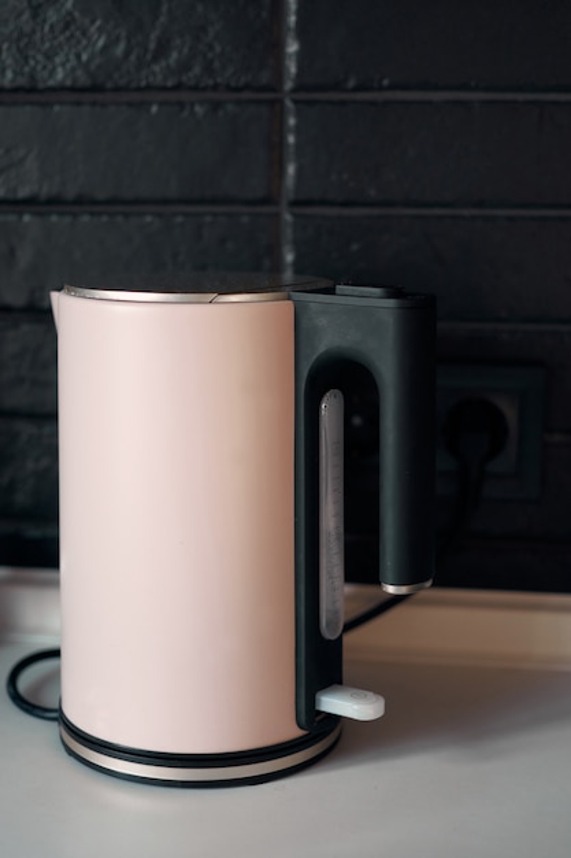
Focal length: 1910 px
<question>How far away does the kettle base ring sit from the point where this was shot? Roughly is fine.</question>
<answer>About 961 mm.</answer>
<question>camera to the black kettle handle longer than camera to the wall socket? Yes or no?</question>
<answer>No.</answer>
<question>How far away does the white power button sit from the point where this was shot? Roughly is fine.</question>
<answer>About 970 mm.</answer>
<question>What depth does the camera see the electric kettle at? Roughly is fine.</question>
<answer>About 938 mm.</answer>
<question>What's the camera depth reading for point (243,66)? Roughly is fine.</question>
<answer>About 1123 mm.</answer>
